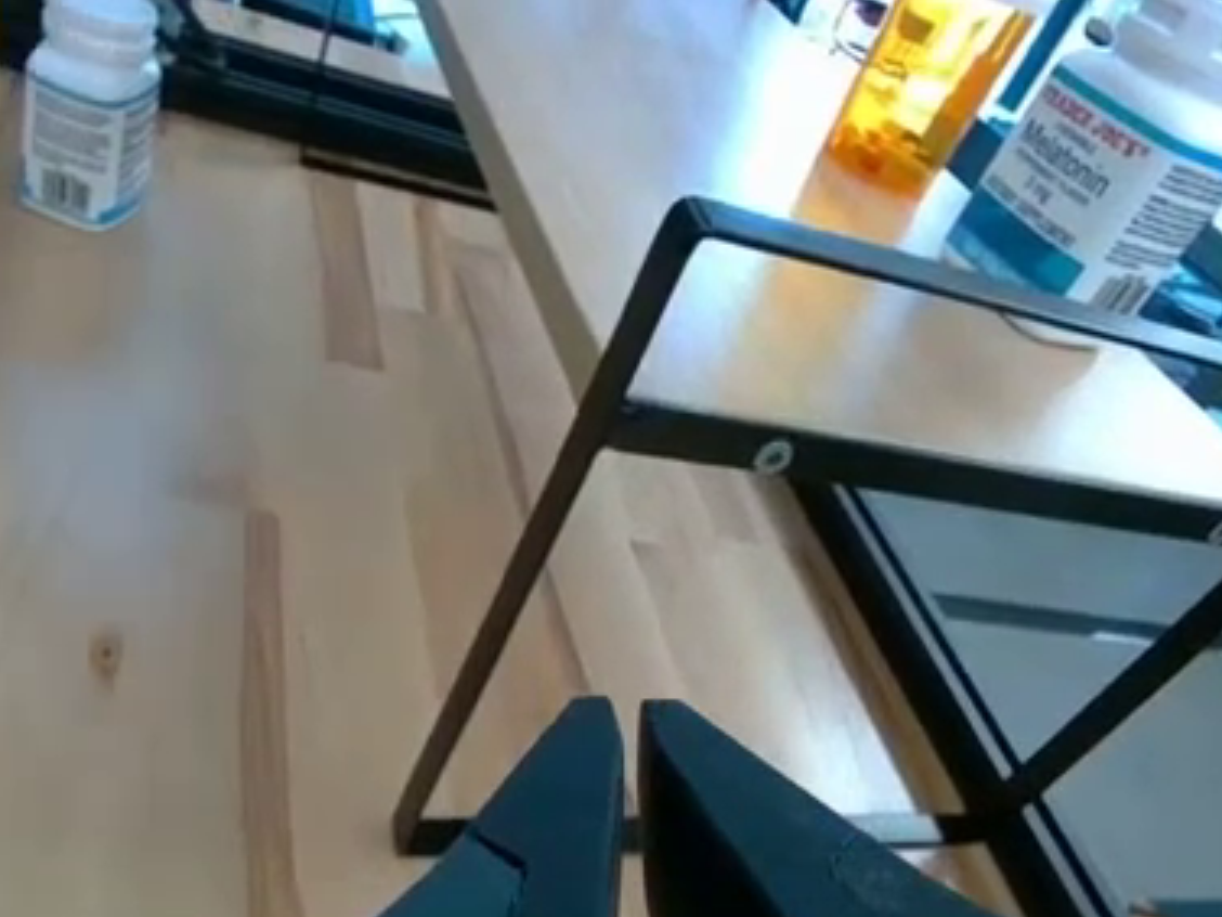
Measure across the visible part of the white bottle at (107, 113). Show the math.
Actual size ≈ 4.6 cm
Opposite edges: (23, 110), (153, 115)
Size in pixels = sqrt((153 - 23)^2 + (115 - 110)^2) = 130 px
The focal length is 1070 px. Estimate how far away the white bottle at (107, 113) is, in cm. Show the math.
Distance from the camera = focal length * actual size / size in pixels = 1070 * 4.6 / 130 = 37.9 cm
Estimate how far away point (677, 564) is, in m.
0.403
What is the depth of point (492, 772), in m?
0.301
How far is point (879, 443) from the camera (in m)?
0.203
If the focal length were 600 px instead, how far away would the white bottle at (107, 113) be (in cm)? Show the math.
Distance from the camera = focal length * actual size / size in pixels = 600 * 4.6 / 130 = 21.2 cm
